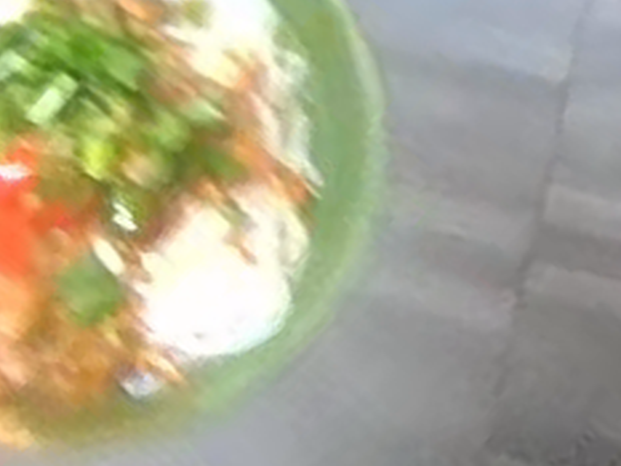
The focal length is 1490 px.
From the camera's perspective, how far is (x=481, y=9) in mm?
2019

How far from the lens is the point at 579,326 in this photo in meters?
1.686

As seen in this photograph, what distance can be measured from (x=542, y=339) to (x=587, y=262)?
0.101 meters

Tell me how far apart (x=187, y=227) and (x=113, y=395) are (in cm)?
5.4

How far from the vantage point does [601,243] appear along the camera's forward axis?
1.697 m

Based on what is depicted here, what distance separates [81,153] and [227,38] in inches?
2.74

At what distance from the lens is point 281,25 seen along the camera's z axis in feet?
1.565

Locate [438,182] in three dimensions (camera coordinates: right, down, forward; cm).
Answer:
(14.4, -5.8, 168.8)

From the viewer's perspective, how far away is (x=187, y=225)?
44.2 centimetres

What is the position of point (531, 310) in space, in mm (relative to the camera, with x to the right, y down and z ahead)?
(246, 86, 1689)

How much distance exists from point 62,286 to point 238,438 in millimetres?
1198

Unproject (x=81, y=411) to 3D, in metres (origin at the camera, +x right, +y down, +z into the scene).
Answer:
(-0.067, 0.052, 0.435)

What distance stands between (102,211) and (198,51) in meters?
0.068

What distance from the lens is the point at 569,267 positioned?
5.557 ft

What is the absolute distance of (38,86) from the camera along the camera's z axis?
426 mm

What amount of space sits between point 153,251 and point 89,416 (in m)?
0.052

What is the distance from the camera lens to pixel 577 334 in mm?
1684

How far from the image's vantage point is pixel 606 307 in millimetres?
1687
